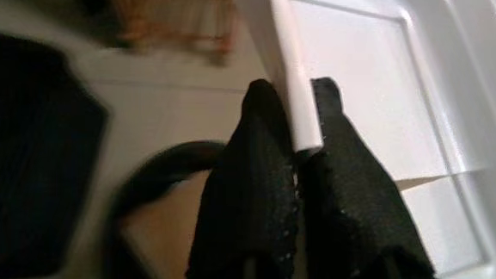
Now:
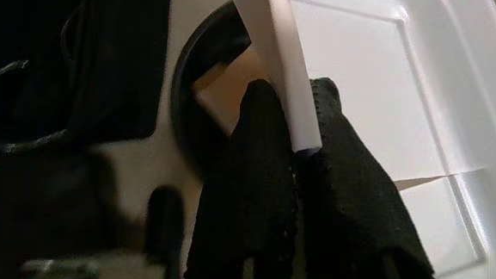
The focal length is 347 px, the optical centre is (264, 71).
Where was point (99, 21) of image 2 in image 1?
[45, 153]
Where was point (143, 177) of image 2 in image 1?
out of view
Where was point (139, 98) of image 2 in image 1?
[62, 228]
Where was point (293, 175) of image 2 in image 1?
on the gripper
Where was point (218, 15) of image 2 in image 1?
[158, 159]
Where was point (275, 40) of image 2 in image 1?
on the gripper
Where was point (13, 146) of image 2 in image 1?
out of view
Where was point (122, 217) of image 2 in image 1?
out of view
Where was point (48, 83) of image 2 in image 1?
out of view
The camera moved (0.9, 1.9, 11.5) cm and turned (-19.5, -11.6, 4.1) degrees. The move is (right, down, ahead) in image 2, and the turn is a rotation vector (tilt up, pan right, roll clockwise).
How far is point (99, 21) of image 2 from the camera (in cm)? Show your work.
In image 1: (45, 153)
Lens distortion: small
Without the rotation = (45, 153) rotated by (19.5, 11.6, -4.1) degrees = (139, 42)
Shift in x = 139 - 99 = 40 px
Pixels from centre = 139 - 264 = -125 px
Depth = (focal length * move right - pixels from centre * move ahead) / shift = (347 * 0.9 - (-125) * 11.5) / 40 = (312.3 - (-1437.5)) / 40 = 1749.8 / 40 = 43.7 cm
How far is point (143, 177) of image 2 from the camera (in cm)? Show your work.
In image 1: out of view, so can't triangulate
Estimated depth: about 61.1 cm
